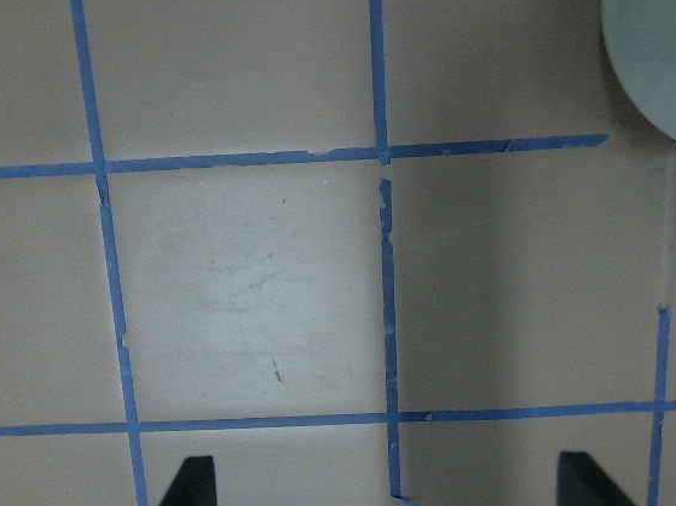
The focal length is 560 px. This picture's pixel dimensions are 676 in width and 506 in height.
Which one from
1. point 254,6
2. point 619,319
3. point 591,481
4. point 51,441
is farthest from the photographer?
point 51,441

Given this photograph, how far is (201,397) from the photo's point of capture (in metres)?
0.51

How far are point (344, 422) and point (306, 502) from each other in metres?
0.09

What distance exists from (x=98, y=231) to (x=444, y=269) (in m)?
0.30

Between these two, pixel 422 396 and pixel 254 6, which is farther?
pixel 422 396

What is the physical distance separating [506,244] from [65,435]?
43.4 centimetres

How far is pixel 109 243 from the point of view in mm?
481

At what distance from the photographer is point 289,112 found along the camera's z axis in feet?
1.50

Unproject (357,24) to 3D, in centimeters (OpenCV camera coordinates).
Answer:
(1.5, -18.0, 44.5)

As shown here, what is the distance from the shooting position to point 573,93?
1.478 ft

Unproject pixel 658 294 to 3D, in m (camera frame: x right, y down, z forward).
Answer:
(0.276, 0.035, 0.479)

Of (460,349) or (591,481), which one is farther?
(460,349)

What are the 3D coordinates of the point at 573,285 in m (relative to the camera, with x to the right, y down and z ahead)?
(0.203, 0.028, 0.480)

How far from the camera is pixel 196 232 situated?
477mm

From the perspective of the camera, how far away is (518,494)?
0.52m

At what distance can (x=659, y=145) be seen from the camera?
45.7 centimetres

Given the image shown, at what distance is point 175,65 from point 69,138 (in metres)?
0.11

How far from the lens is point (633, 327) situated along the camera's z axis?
19.11 inches

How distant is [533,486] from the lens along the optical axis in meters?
0.52

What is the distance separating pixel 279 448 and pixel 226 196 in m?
0.24

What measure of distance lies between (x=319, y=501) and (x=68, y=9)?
18.81 inches

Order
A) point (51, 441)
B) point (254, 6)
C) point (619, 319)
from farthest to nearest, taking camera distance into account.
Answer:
1. point (51, 441)
2. point (619, 319)
3. point (254, 6)

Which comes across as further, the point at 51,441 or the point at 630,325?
the point at 51,441
